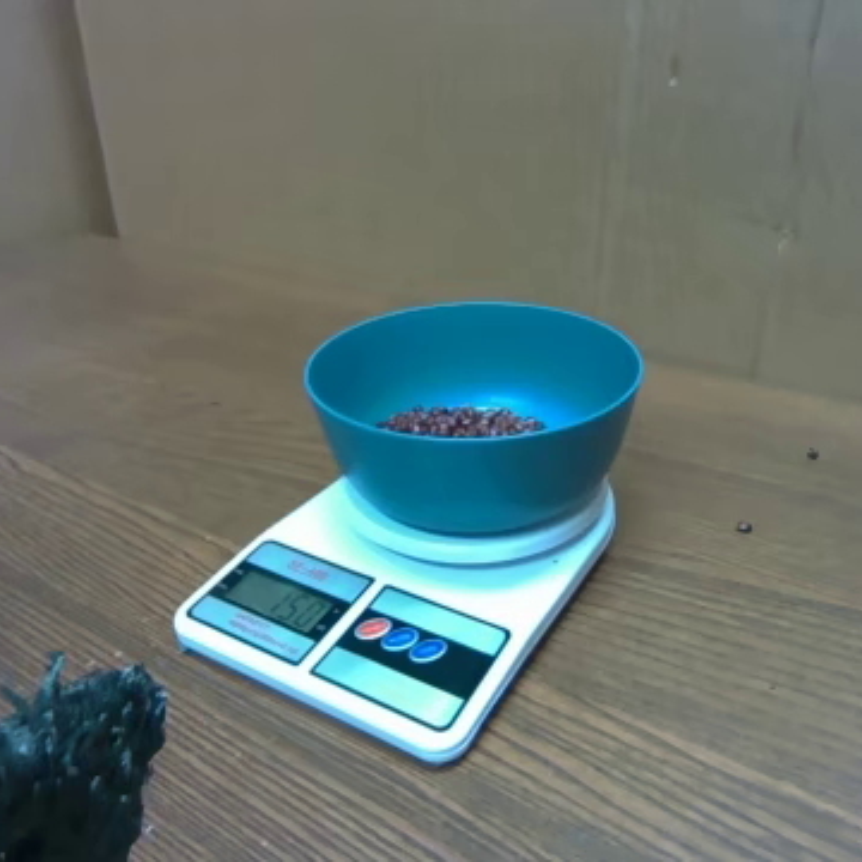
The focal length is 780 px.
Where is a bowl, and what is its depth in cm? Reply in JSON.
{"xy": [535, 360], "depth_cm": 46.7}
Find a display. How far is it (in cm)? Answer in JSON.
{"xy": [264, 595], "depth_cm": 36.3}
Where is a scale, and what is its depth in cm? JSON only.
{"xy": [386, 618], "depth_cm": 34.7}
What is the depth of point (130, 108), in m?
0.884
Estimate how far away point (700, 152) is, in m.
0.595
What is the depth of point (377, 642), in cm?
33.7
